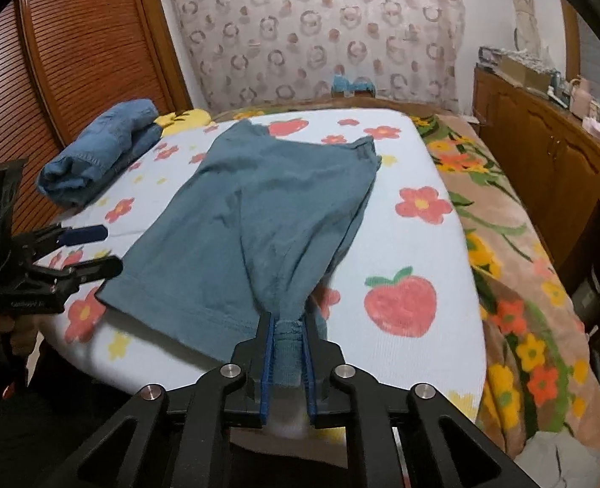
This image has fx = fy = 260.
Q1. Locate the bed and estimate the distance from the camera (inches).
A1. [428, 236], 8.5 inches

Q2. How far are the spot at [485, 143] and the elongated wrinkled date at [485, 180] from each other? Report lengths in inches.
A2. I don't see an elongated wrinkled date.

